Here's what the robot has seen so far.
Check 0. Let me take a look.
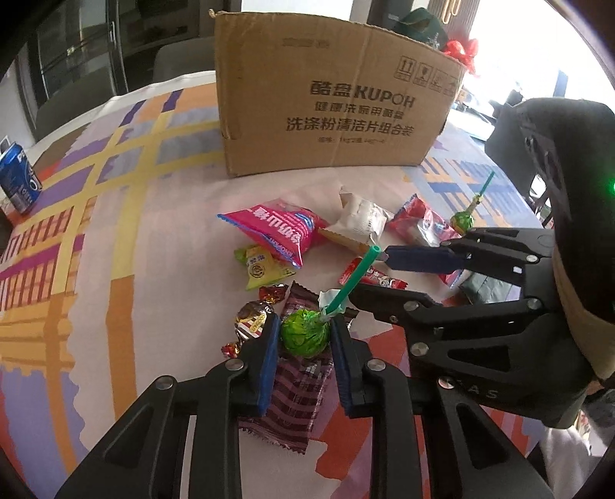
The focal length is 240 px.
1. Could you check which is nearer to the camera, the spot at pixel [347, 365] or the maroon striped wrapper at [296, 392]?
Between the spot at pixel [347, 365] and the maroon striped wrapper at [296, 392], the one more in the foreground is the spot at pixel [347, 365].
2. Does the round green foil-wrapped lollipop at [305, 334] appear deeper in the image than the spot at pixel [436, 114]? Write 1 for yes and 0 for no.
0
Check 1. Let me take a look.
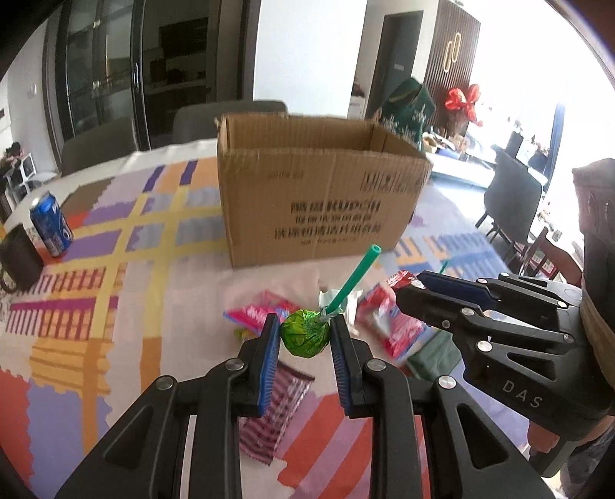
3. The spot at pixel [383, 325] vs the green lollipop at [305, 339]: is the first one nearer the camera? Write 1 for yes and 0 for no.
0
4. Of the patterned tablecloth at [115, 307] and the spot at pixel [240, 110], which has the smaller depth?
Of the patterned tablecloth at [115, 307] and the spot at pixel [240, 110], the one in front from the camera's view is the patterned tablecloth at [115, 307].
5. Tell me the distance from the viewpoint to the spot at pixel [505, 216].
The camera is separated from the spot at pixel [505, 216] by 1.015 meters.
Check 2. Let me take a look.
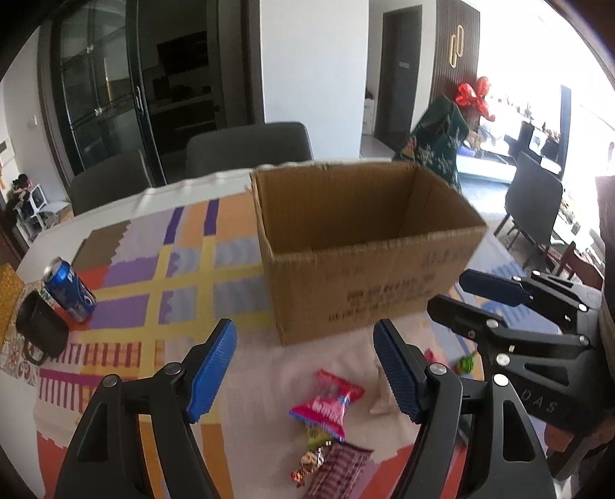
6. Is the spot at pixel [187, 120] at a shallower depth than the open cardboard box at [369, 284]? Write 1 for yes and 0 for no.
0
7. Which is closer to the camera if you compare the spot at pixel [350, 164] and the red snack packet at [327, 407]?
In the depth comparison of the spot at pixel [350, 164] and the red snack packet at [327, 407], the closer one is the red snack packet at [327, 407].
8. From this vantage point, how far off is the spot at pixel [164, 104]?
From the viewpoint of this photo, the spot at pixel [164, 104] is 2.251 meters away.
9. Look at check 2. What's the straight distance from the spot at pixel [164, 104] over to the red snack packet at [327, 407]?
The distance from the spot at pixel [164, 104] to the red snack packet at [327, 407] is 3.612 meters.
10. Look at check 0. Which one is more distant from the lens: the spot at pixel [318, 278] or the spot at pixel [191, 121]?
Out of the spot at pixel [318, 278] and the spot at pixel [191, 121], the one further from the camera is the spot at pixel [191, 121].
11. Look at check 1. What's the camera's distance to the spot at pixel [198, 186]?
The camera sees the spot at pixel [198, 186] at a depth of 0.405 meters.
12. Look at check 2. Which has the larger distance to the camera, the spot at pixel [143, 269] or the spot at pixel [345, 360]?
Between the spot at pixel [143, 269] and the spot at pixel [345, 360], the one lying at greater depth is the spot at pixel [143, 269].
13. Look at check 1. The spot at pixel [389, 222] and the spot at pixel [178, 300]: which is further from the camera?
Of the two, the spot at pixel [389, 222] and the spot at pixel [178, 300], the farther is the spot at pixel [389, 222].
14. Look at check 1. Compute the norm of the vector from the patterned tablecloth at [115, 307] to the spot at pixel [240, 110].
The distance separating the patterned tablecloth at [115, 307] and the spot at pixel [240, 110] is roughly 0.640 meters.
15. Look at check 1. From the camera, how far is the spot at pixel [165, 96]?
The camera depth at the spot at pixel [165, 96] is 2.145 meters.
